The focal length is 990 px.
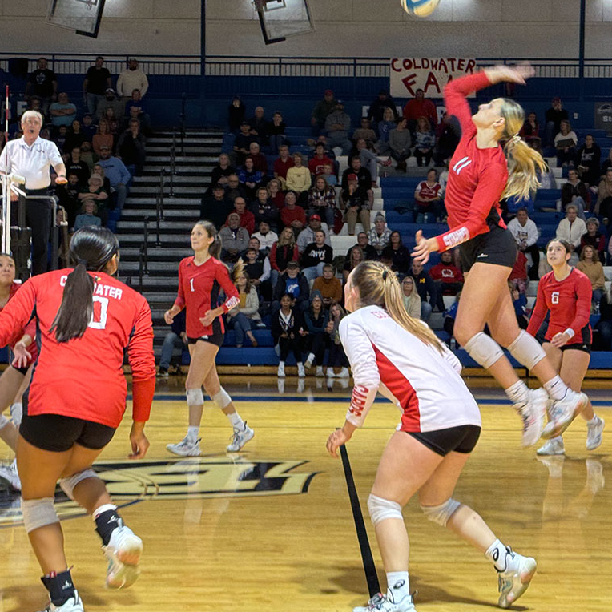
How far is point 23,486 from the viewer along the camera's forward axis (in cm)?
417

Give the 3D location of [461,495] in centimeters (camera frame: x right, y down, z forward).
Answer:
(108, 132, 693)

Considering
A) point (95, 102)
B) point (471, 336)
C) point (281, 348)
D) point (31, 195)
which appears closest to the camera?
point (471, 336)

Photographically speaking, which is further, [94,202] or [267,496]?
[94,202]

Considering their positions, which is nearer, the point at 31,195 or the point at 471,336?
the point at 471,336

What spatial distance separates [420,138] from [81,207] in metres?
7.36

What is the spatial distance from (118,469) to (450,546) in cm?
301

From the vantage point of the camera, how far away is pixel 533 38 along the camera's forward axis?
79.5 feet

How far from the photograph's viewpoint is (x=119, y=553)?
405 centimetres

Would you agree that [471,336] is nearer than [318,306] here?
Yes

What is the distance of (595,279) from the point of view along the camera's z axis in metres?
15.7

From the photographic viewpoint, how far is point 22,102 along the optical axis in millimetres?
20913

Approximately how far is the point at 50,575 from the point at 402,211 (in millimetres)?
15068

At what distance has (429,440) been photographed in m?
4.28

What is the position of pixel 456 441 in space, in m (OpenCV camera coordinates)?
(0.65, 0.59, 4.32)

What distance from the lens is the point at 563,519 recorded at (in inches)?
248

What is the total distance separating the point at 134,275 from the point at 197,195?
3289 millimetres

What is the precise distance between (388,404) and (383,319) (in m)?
8.66

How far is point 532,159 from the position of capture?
243 inches

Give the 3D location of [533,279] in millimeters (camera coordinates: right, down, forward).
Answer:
(3832, -439, 16767)

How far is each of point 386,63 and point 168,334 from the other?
11919 millimetres

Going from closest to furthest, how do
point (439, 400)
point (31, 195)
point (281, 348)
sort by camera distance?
point (439, 400), point (31, 195), point (281, 348)

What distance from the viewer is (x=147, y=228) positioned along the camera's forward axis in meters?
18.5
